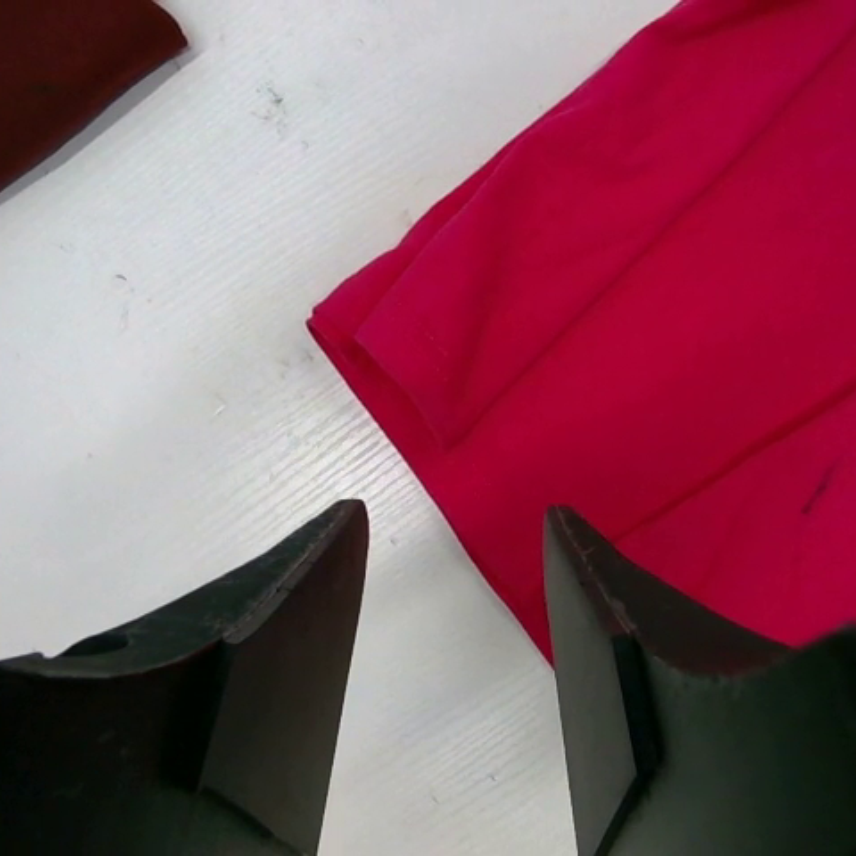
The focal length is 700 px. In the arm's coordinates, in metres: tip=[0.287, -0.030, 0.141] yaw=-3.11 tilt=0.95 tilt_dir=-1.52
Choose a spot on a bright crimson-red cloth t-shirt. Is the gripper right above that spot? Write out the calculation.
Bright crimson-red cloth t-shirt: pixel (733, 312)
Going straight down, the gripper lands at: (472, 505)
Offset right in the picture ≈ 0.101 m
Offset up in the picture ≈ 0.075 m
Picture right, in the arm's axes = (cos(yaw), sin(yaw)) = (cos(-3.11), sin(-3.11)) = (-1.000, -0.032)
Picture up, in the arm's axes = (-sin(yaw), cos(yaw)) = (0.032, -1.000)
Move = offset right · picture right + offset up · picture up = 0.101 · (-1.000, -0.032) + 0.075 · (0.032, -1.000) = (-0.099, -0.078) m
New position = tip + move = (0.287, -0.030) + (-0.099, -0.078) = (0.188, -0.108) m
Distance to move = √((-0.099)² + (-0.078)²) = 0.126 m
Lined up (within 0.02 m)? 0.126 ≥ 0.02, so no
